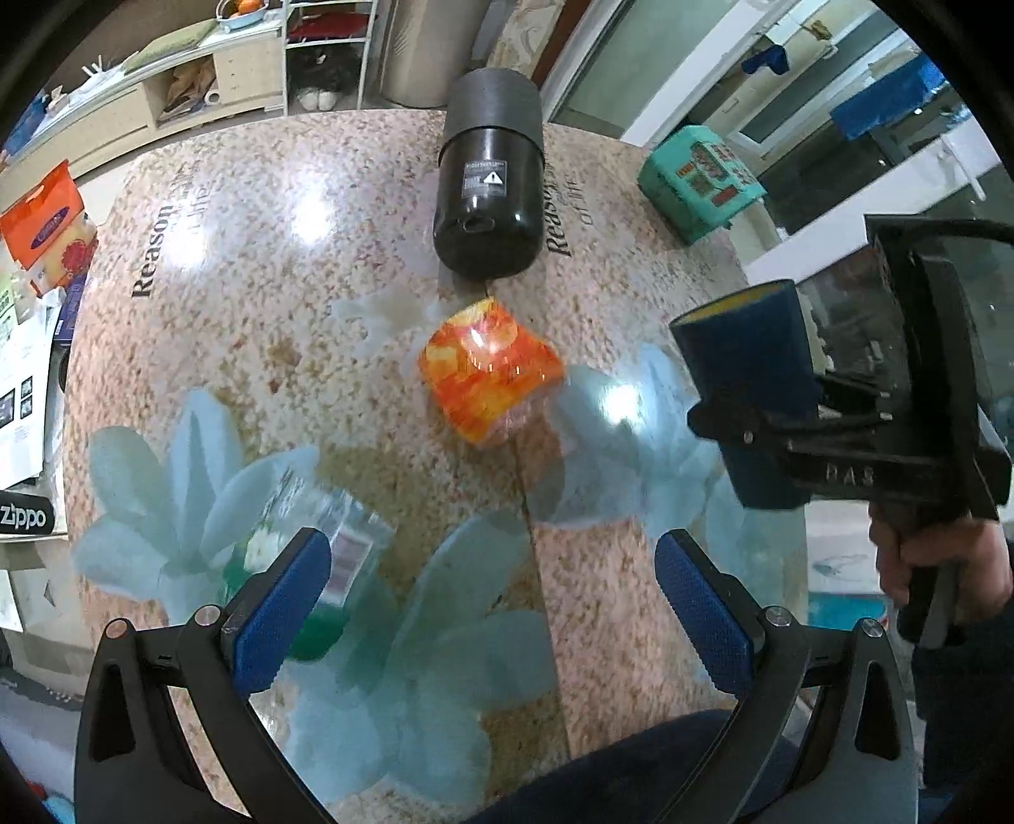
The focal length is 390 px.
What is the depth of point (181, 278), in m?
0.190
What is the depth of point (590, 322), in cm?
27.8
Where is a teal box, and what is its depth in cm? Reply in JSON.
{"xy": [691, 179], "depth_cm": 27.2}
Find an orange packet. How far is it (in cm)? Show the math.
Position in the image: (491, 373)
Edge pixels: (444, 413), (527, 330)
Apparent size = sqrt((527 - 444)**2 + (413 - 330)**2) = 117 px
True size ~ 5.8 cm
Distance = focal length * true size / apparent size = 390 * 5.8 / 117 = 19.3 cm
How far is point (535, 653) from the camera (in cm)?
21.7
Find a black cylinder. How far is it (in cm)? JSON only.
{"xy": [487, 221], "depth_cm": 19.6}
